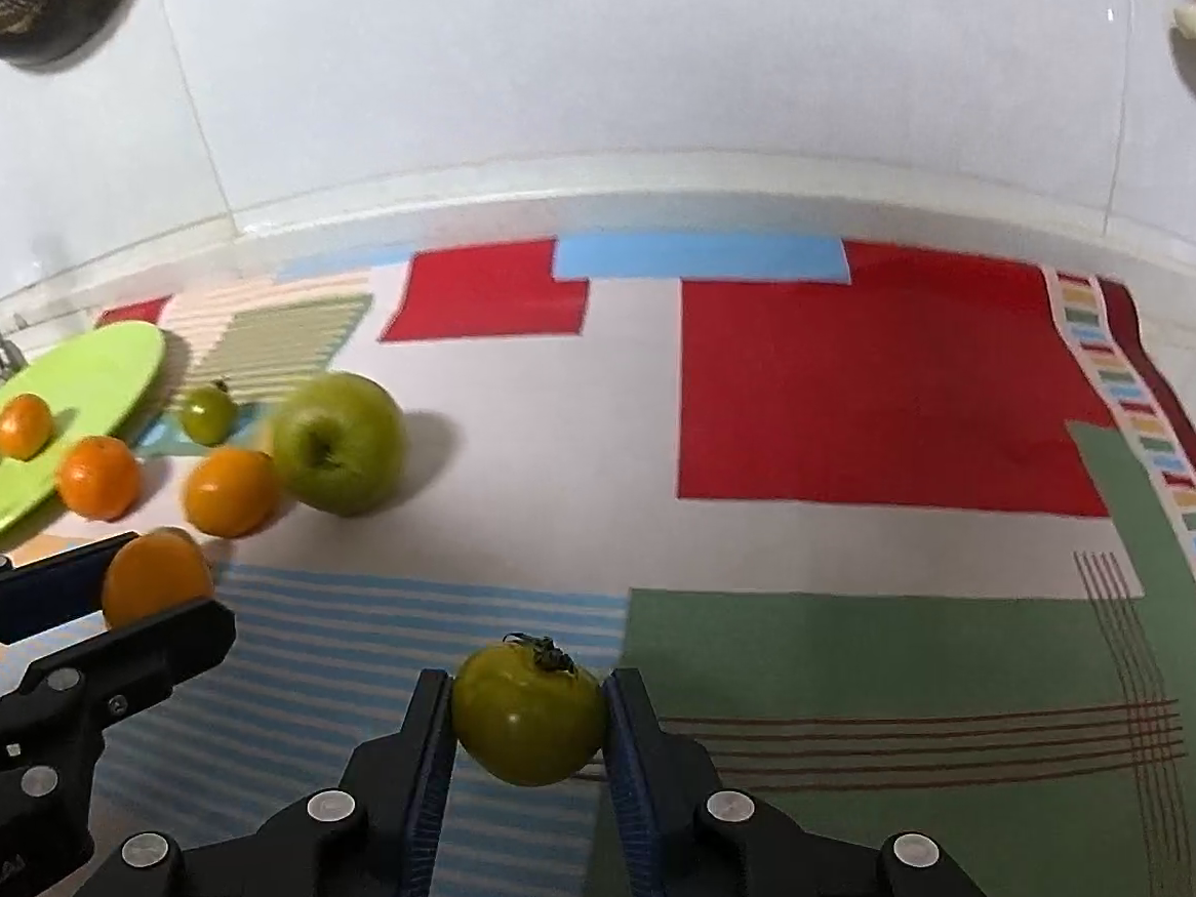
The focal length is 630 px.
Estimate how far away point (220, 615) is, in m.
0.133
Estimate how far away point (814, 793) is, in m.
0.130
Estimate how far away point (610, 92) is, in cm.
28.0
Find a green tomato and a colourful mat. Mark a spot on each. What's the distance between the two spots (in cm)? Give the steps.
Green tomato: at (527, 711), depth: about 10.6 cm
Colourful mat: at (879, 407), depth: about 21.7 cm
Offset in the image plane: about 15.6 cm
Depth offset = 21.7 - 10.6 = 11.1 cm
Total distance = sqrt(offset in the image plane^2 + depth offset^2) = sqrt(15.6^2 + 11.1^2) = 19.1 cm
